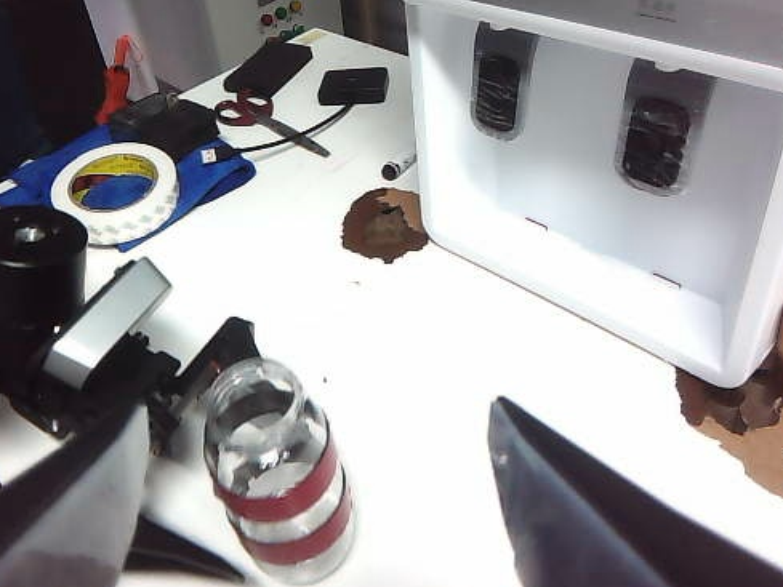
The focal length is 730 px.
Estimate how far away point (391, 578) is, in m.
0.397
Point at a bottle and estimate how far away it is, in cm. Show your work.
Location: (271, 451)
Edge pixels: (217, 492), (335, 452)
Span in pixels = √((335 - 217)² + (492 - 452)²) = 125 px
True span ≈ 6.3 cm
Depth = focal length × true span / span in pixels = 730 × 6.3 / 125 = 36.8 cm
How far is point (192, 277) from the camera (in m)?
0.616
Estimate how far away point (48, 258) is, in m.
0.392
